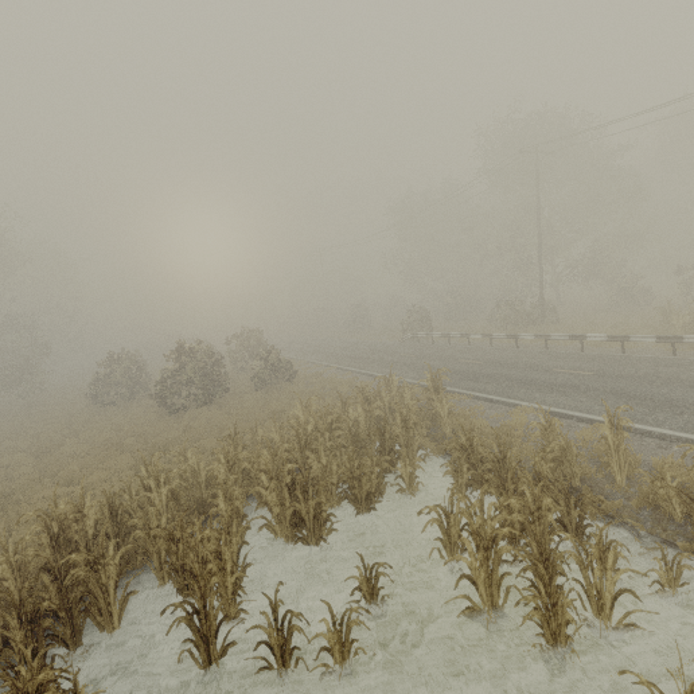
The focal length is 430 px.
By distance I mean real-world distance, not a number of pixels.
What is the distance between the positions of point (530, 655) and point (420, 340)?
29.3 m

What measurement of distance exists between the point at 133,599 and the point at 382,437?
6.30 meters

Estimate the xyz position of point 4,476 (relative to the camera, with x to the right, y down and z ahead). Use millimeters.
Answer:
(-13133, 4968, 16609)

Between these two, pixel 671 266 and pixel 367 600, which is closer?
pixel 367 600

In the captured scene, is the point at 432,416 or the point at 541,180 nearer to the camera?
the point at 432,416

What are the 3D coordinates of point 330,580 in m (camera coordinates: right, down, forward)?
(-0.32, 4.40, 8.24)

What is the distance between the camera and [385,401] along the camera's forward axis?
1428 centimetres

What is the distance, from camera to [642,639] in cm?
613

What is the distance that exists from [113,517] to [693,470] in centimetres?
1033

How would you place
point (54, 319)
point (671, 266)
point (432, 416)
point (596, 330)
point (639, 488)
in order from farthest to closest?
point (54, 319)
point (671, 266)
point (596, 330)
point (432, 416)
point (639, 488)

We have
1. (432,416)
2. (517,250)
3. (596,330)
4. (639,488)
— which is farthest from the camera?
(517,250)

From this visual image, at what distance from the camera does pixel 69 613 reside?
22.8ft

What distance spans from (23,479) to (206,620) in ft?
41.9

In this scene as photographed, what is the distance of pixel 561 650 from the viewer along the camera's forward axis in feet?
18.5

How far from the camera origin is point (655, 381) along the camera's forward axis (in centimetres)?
1368

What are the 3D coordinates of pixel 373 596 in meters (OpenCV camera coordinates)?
(0.42, 3.98, 6.98)

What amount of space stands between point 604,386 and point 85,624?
14.9 meters

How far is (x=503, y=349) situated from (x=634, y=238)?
21.6 metres

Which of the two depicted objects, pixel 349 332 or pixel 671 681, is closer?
pixel 671 681

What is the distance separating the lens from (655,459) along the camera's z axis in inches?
352

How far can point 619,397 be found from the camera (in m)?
12.9
